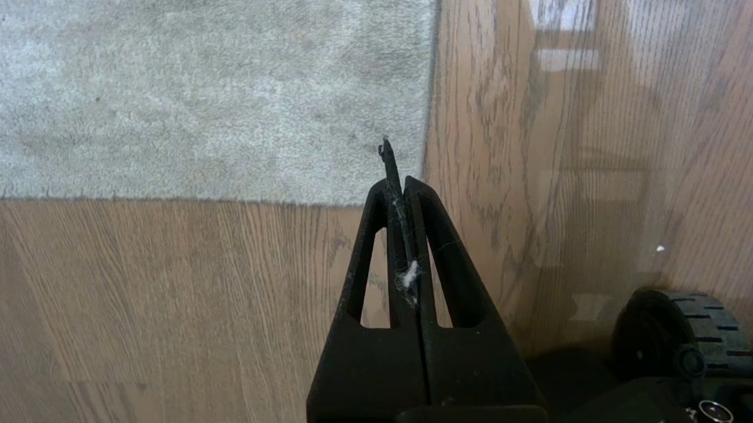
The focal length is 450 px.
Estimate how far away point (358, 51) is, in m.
0.424
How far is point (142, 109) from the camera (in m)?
0.460
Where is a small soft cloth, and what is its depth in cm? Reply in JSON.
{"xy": [205, 79], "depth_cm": 44.4}
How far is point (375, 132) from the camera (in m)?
0.454
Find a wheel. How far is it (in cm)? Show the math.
Position in the image: (670, 322)
Endpoints: (614, 332), (741, 331)
Size in pixels = √((741 − 614)² + (332 − 331)²) = 127 px
Actual size ≈ 13.3 cm
Depth = focal length × actual size / size in pixels = 450 × 13.3 / 127 = 47.1 cm
